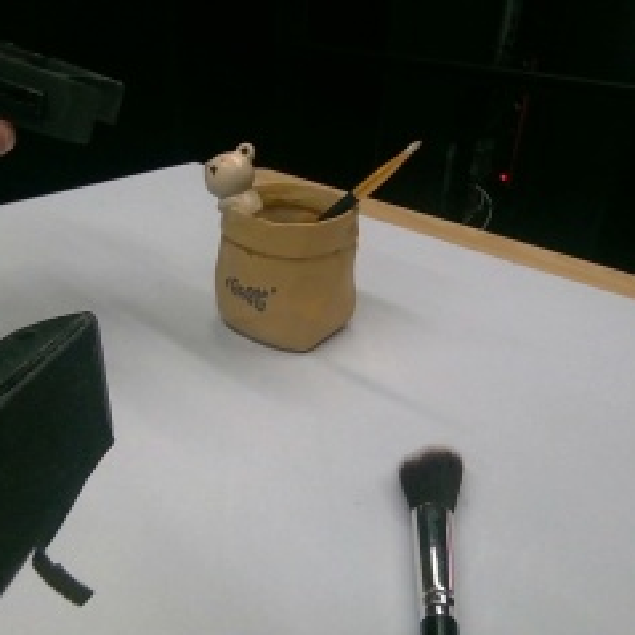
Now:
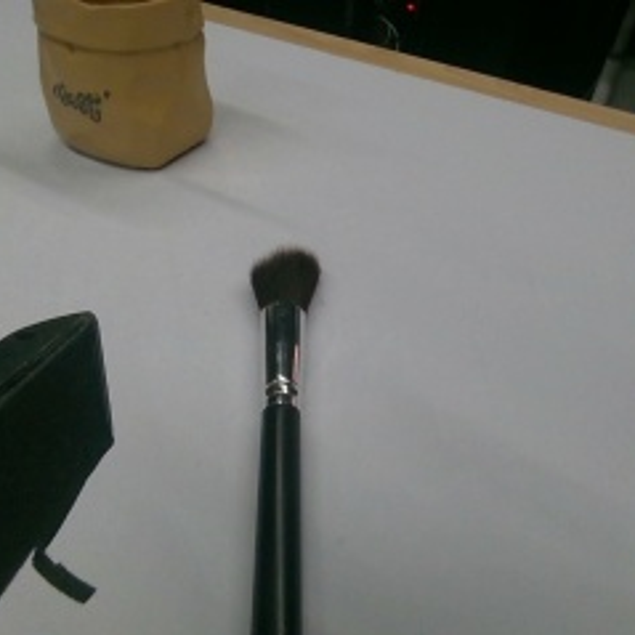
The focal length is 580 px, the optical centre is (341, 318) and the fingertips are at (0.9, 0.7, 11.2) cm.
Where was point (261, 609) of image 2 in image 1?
out of view
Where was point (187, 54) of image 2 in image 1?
[344, 259]
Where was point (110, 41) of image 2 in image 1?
[285, 250]
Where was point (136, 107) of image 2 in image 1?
[297, 301]
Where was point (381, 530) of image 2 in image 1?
out of view
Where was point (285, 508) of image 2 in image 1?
out of view
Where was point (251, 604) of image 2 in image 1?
out of view
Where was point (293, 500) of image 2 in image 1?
out of view
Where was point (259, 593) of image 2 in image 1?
out of view
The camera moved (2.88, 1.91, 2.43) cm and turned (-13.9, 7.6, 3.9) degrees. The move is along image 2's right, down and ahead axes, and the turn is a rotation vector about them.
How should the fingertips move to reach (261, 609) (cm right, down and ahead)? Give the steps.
Same point in image 1: out of view, so can't triangulate
Depth by eye ≈ 13.0 cm
Right of the camera = (x - centre x) × depth / focal length = (261 - 341) × 13.0 / 580 = -1.8 cm
Down from the camera = (y - centre y) × depth / focal length = (609 - 318) × 13.0 / 580 = 6.5 cm
From the fingertips = (right, down, depth) - fingertips = (-1.8, 6.5, 13.0) - (0.9, 0.7, 11.2) = (-2.7, 5.8, 1.8) cm
Between the fingers? no
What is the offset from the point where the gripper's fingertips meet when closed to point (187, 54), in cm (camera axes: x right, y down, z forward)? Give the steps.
Same point in image 1: (344, 259)
Lens distortion: small
Corrected for the turn = (344, 259) rotated by (13.9, -7.6, -3.9) degrees = (255, 112)
Disparity in x = 255 - 187 = 68 px
Pixels from centre = 255 - 341 = -86 px
Depth = (focal length × move right - pixels from centre × move ahead) / disparity = (580 × 2.88 - (-86) × 2.43) / 68 = (1670.4 - (-208.98)) / 68 = 1879.38 / 68 = 27.6 cm
Right of the camera ≈ -7.4 cm
Down from the camera ≈ -12.7 cm
From the fingertips = (right, down, depth) - fingertips = (-7.4, -12.7, 27.6) - (0.9, 0.7, 11.2) = (-8.3, -13.4, 16.4) cm
Between the fingers? no
